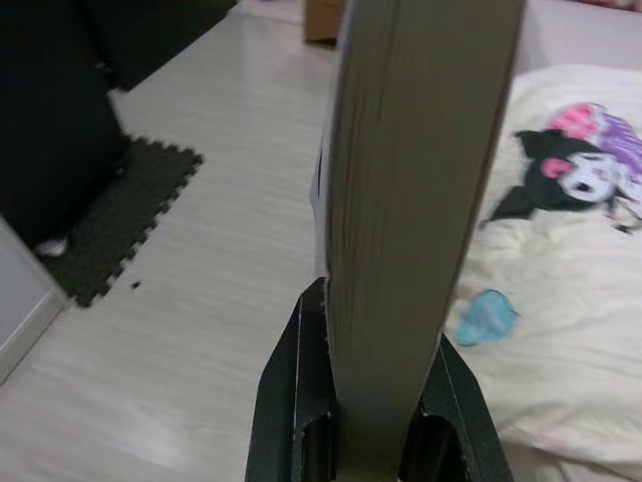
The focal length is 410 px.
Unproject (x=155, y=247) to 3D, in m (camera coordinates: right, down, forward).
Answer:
(-0.399, 0.013, 0.976)

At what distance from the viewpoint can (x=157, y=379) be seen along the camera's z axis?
803 mm

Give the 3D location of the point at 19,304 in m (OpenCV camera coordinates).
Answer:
(-0.587, 0.119, 0.793)

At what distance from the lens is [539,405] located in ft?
1.331

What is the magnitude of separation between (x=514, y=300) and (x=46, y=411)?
33.07 inches

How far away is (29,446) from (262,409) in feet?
3.089

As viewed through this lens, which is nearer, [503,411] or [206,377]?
[503,411]

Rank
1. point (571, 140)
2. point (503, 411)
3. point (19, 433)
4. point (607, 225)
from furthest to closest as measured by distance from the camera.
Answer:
1. point (19, 433)
2. point (571, 140)
3. point (607, 225)
4. point (503, 411)

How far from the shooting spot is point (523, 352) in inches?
17.34

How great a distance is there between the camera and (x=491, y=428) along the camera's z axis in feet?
0.210

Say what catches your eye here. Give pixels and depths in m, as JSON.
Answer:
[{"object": "book", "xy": [422, 171], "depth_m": 0.053}]

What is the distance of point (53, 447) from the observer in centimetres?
76.0

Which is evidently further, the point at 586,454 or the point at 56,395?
the point at 56,395

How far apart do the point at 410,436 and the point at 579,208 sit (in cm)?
56.8

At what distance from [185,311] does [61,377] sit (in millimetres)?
255

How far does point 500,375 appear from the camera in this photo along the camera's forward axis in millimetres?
445

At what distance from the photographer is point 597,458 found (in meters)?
0.373

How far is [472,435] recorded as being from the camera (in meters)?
0.062
